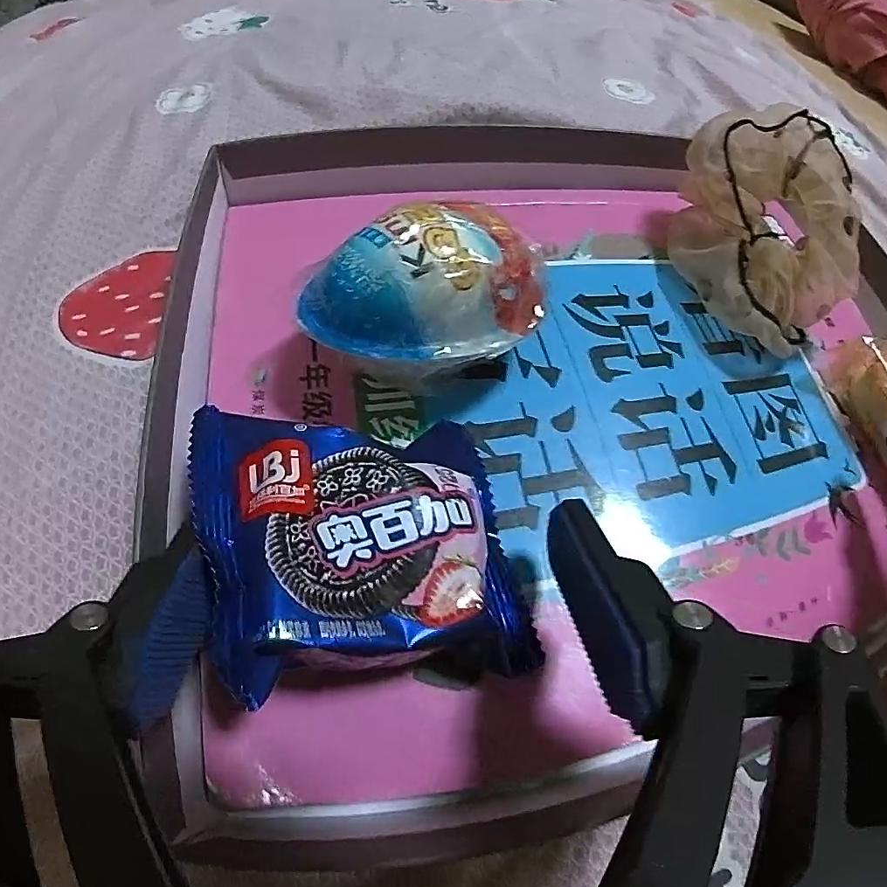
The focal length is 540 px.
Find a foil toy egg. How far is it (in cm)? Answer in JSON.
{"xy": [426, 289], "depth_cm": 13.1}
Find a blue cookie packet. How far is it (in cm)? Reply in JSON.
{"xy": [357, 543], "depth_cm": 10.1}
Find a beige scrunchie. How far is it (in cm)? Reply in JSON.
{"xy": [767, 230], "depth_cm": 17.2}
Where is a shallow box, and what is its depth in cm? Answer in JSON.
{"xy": [405, 152], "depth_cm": 21.2}
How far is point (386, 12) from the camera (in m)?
0.371
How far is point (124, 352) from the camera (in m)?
0.169
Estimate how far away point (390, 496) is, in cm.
10.8
